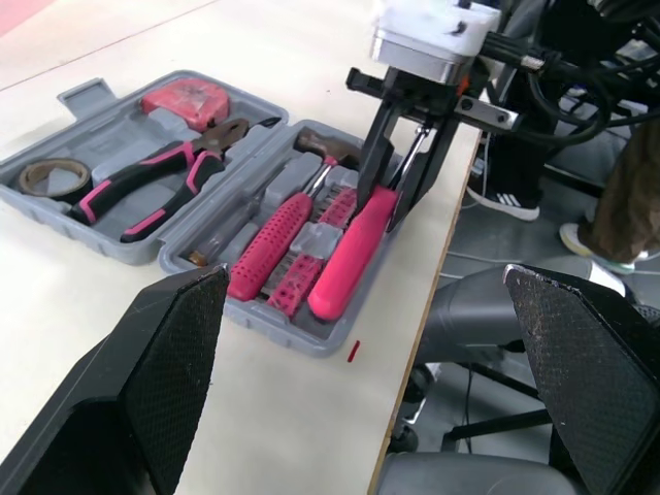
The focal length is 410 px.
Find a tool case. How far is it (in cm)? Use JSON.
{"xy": [113, 134], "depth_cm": 30.7}
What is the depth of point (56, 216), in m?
0.238
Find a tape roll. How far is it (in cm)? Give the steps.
Position in the image: (37, 170)
Opposite edges: (23, 171), (91, 186)
Size in the image = √((91 - 23)² + (186 - 171)²) = 70 px
Real size ≈ 4.3 cm
Depth = focal length × real size / size in the image = 410 × 4.3 / 70 = 25.2 cm
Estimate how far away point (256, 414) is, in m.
0.201
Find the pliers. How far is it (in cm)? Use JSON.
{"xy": [200, 155], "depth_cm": 30.0}
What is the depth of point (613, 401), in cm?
6.4
